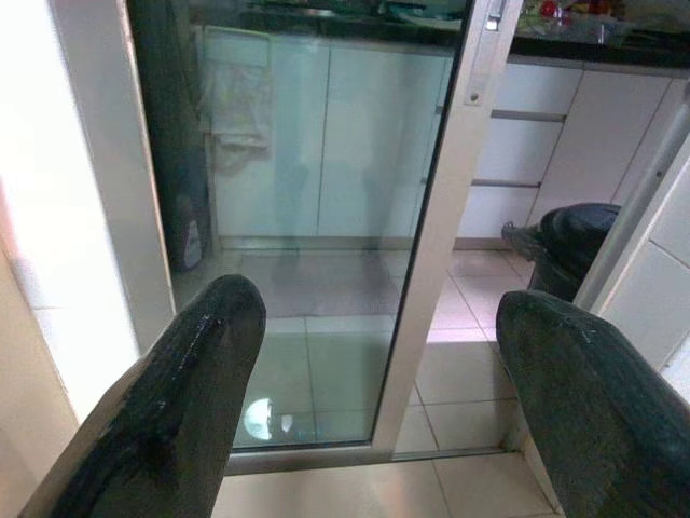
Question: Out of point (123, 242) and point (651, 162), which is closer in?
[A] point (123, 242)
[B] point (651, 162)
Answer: A

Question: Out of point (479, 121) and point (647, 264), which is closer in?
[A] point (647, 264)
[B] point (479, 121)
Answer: B

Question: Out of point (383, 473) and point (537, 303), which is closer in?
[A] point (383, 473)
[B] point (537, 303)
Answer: B

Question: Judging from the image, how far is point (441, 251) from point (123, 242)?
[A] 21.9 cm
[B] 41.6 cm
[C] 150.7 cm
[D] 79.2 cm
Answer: B

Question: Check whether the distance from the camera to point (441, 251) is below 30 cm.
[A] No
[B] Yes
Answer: A

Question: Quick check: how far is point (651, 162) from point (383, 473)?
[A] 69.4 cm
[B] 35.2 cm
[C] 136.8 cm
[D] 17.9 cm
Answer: A

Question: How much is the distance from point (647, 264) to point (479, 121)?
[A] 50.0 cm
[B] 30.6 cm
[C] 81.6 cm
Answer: B

